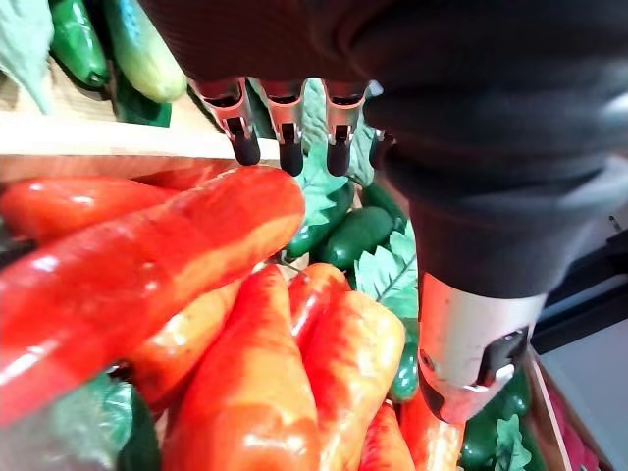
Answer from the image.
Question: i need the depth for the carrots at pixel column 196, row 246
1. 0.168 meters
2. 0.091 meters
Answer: 2.

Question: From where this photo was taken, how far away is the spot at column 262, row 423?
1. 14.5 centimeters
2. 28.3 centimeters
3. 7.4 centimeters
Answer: 3.

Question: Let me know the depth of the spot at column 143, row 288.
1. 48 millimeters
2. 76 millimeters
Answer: 2.

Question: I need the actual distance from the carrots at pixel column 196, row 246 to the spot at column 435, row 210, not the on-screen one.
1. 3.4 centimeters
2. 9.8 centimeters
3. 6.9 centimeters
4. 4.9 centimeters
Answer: 3.

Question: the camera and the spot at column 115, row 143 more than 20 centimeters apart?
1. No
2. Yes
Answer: 1.

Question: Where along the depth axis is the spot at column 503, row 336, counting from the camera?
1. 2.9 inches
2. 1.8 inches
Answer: 1.

